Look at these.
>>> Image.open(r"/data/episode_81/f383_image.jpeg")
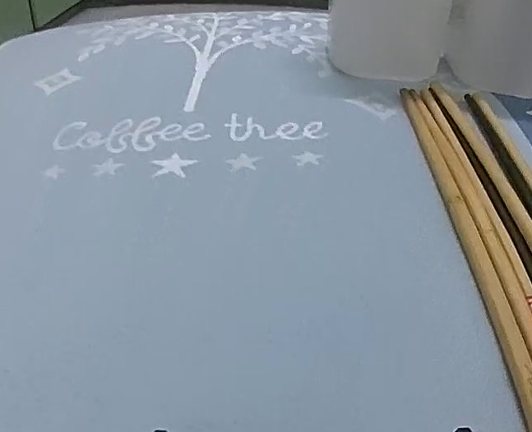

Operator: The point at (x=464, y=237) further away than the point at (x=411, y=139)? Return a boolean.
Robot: false
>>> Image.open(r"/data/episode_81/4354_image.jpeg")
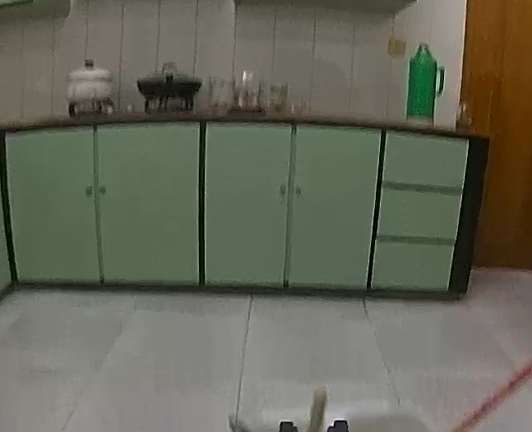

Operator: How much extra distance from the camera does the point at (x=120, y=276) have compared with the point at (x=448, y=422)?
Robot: 883 millimeters
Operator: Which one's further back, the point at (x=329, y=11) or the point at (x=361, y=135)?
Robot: the point at (x=329, y=11)
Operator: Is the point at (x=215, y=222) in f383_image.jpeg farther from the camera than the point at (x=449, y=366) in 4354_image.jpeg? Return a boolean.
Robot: false
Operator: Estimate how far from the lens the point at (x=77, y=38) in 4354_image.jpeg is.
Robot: 2462 millimeters
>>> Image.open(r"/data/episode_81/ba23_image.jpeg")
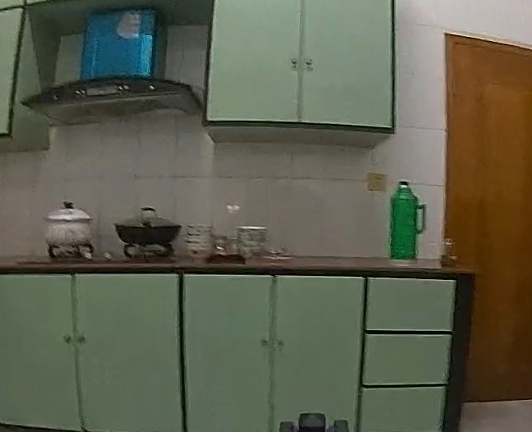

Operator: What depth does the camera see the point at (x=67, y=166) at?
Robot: 2521 millimeters
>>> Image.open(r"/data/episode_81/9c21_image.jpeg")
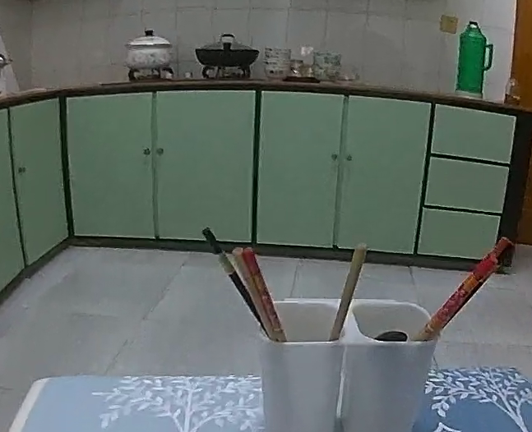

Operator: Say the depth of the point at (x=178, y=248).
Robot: 2360 millimeters
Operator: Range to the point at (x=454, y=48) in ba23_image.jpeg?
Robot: 2508 millimeters
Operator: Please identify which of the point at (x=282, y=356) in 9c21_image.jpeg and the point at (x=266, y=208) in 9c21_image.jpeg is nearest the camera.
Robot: the point at (x=282, y=356) in 9c21_image.jpeg
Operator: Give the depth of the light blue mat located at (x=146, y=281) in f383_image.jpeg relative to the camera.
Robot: 164 millimeters
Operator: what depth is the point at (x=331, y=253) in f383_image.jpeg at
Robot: 173 millimeters
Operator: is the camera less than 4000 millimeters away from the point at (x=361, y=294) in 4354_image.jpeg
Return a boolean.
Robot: true
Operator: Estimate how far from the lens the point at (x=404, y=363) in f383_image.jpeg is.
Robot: 139 millimeters
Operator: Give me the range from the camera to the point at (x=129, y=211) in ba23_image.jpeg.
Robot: 2514 millimeters
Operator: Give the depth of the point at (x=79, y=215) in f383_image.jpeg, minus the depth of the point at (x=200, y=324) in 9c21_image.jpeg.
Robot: -1495 millimeters
